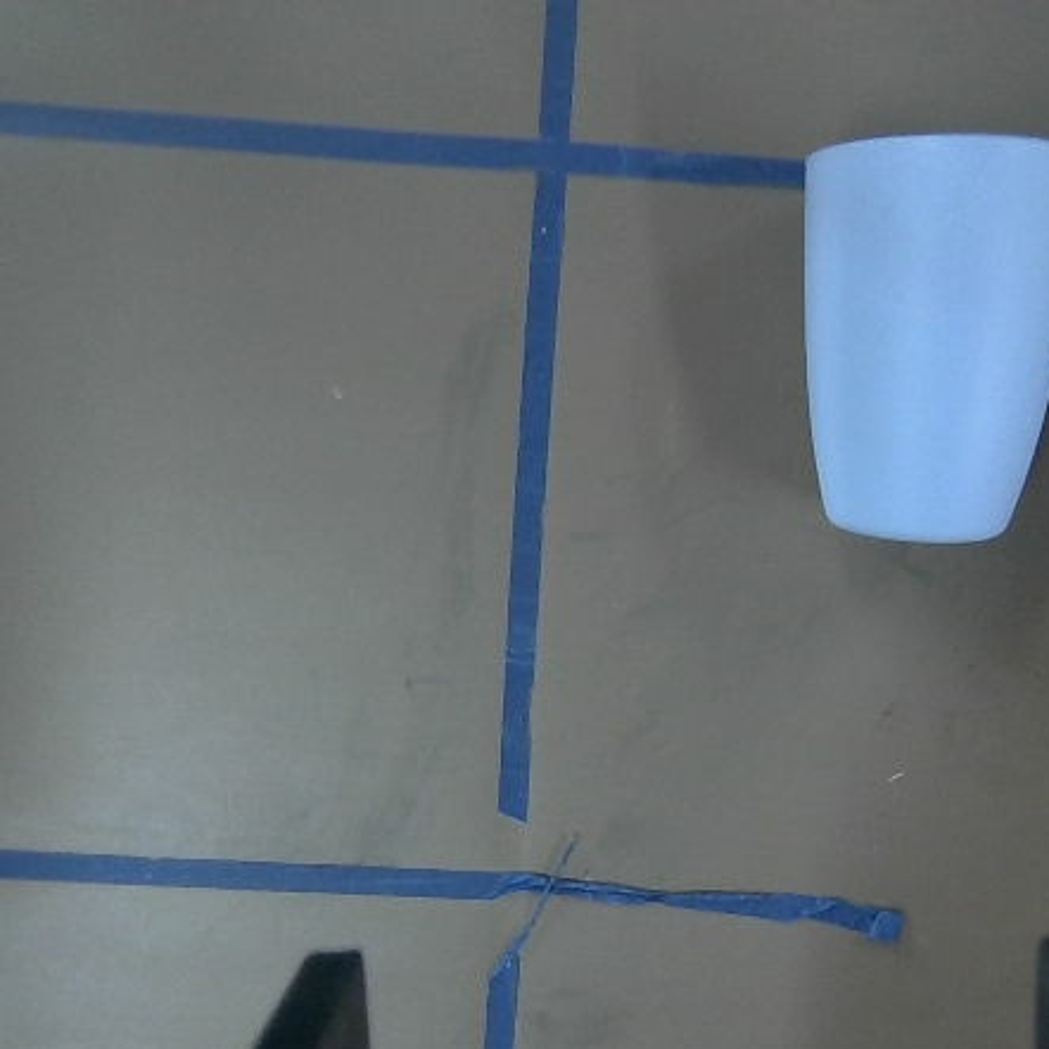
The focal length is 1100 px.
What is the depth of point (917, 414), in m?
0.298
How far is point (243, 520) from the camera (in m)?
0.357
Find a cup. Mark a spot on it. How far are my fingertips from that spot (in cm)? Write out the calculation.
Where the fingertips would meet: at (694, 970), depth: about 16.0 cm
Cup: at (936, 236), depth: about 29.6 cm
Forward = object depth - fingertip depth = 29.6 - 16.0 = 13.6 cm
Right of the fingertips: about 7.5 cm
Down from the fingertips: about -14.8 cm
Straight-line distance = sqrt(forward^2 + right^2 + down^2) = sqrt(13.6^2 + 7.5^2 + (-14.8)^2) = 21.5 cm
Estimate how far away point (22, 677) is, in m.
0.359
